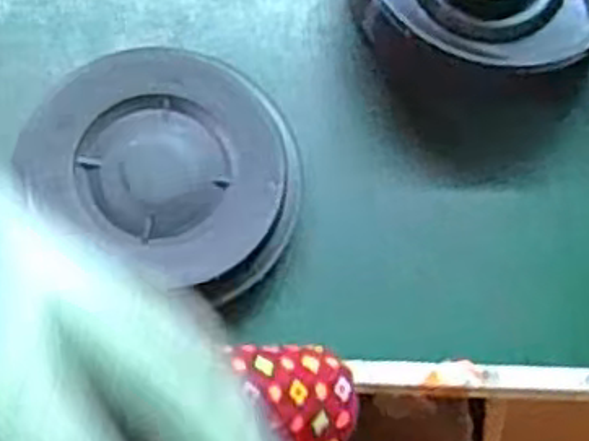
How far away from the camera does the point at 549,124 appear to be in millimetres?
487

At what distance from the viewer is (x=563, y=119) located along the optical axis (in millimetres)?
487

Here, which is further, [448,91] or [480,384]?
[448,91]

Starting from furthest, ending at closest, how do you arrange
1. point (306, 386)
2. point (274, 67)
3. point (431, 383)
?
1. point (274, 67)
2. point (431, 383)
3. point (306, 386)

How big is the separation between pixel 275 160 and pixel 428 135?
88mm

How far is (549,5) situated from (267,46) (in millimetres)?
128

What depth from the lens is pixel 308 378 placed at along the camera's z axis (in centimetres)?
37.1

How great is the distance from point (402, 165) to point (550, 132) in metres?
0.070

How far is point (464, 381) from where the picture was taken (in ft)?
1.439

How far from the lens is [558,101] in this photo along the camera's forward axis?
0.488 metres

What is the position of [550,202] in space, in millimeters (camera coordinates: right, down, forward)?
(115, -8, 478)

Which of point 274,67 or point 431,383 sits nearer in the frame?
point 431,383

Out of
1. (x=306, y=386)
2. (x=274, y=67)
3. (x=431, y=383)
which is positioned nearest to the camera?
(x=306, y=386)

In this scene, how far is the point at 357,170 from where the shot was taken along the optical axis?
0.471 metres

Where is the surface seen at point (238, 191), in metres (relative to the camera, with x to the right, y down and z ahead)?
(-0.024, -0.012, 0.432)

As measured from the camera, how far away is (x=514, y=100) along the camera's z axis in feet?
1.603

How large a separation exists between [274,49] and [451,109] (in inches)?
3.45

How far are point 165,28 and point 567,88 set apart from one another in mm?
190

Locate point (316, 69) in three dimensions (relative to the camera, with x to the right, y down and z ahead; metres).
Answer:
(0.010, -0.071, 0.487)

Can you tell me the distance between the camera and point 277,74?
482mm

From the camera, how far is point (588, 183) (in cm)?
48.2

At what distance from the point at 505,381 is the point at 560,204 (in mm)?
90

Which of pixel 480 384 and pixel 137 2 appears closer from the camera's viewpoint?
pixel 480 384
